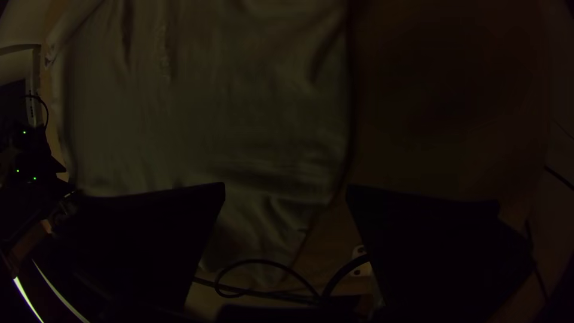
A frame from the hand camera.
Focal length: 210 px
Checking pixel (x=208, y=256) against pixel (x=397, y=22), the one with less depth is pixel (x=397, y=22).
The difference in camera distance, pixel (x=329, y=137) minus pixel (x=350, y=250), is -3 centimetres.
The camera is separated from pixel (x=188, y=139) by 17 centimetres.
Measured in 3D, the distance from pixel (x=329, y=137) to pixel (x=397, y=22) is 10 centimetres.
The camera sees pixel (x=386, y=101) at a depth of 14 centimetres.
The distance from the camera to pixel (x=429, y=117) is 13 centimetres.
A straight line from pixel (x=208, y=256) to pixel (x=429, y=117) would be 26 centimetres long.
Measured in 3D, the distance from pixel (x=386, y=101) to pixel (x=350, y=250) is 15 centimetres.
